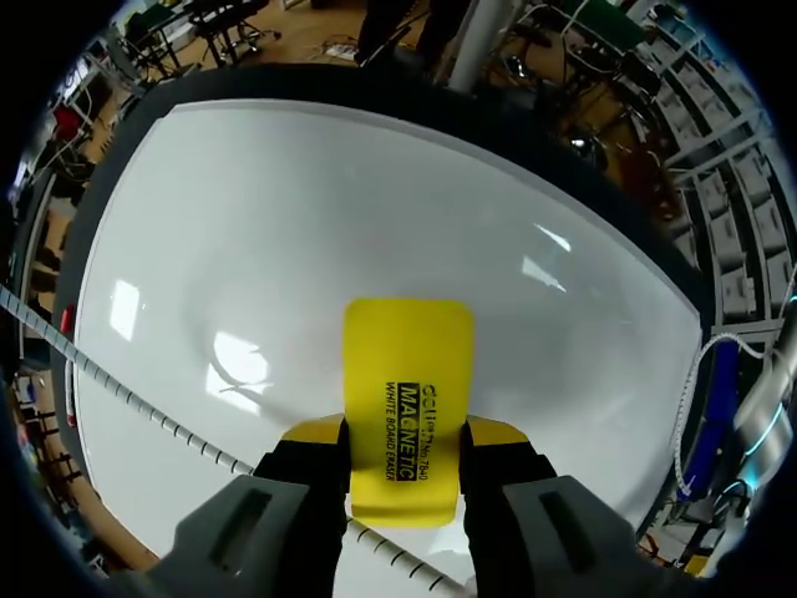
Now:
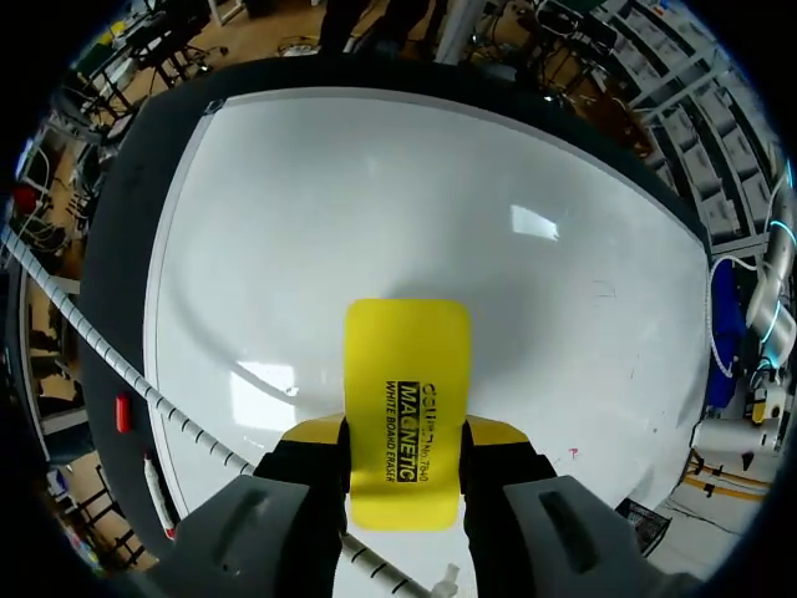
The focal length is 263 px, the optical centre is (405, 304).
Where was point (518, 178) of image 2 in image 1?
[330, 178]
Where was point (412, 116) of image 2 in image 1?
[262, 124]
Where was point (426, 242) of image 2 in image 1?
[209, 239]
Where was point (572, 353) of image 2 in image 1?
[330, 395]
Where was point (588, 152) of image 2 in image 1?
[491, 153]
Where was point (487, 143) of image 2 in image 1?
[316, 144]
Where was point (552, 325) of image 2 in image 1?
[303, 351]
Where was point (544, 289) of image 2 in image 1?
[304, 306]
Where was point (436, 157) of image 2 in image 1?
[255, 162]
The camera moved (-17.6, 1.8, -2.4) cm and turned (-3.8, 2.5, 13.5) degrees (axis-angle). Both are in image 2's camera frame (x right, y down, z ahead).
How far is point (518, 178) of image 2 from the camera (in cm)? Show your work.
Match in image 1: (330, 178)
Lens distortion: too large to triangulate
Depth ~ 18.5 cm
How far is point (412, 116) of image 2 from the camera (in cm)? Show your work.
Match in image 1: (262, 124)
Lens distortion: too large to triangulate
Depth ~ 17.6 cm
